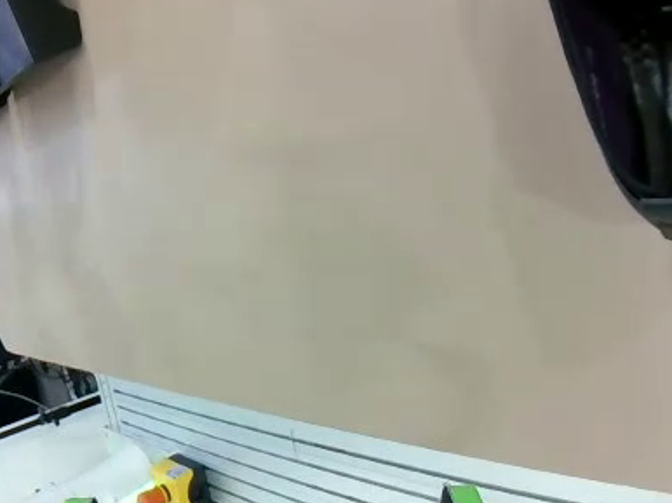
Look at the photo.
i need the depth for the point at <618, 376>
[A] 31.8cm
[B] 11.5cm
[C] 19.2cm
[D] 52.9cm
A
Give me the direct distance from the point at <618, 376> to the point at <615, 49>.
[A] 17.5cm
[B] 25.8cm
A
Tell me the distance between the camera and the point at <615, 49>.
[A] 44.8cm
[B] 6.4cm
[C] 23.4cm
[D] 12.2cm
C
Could you estimate how far the point at <591, 312> is from the camera?
[A] 32.3cm
[B] 61.3cm
[C] 17.0cm
A
